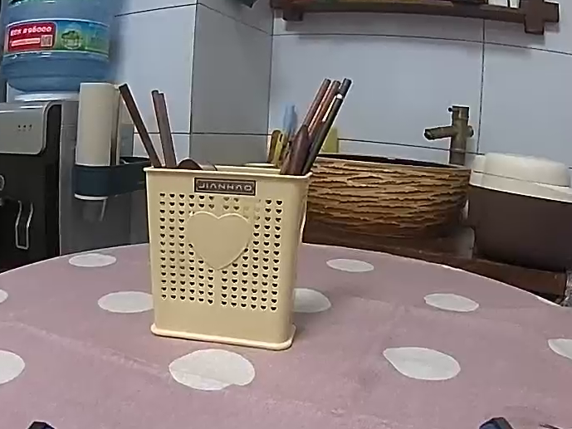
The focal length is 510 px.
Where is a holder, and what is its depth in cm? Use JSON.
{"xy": [227, 228], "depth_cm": 42.9}
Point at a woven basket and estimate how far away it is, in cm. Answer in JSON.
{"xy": [370, 194], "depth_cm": 92.1}
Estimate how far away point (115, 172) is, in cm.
96.9
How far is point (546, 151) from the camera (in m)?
1.127
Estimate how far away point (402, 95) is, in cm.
124.4
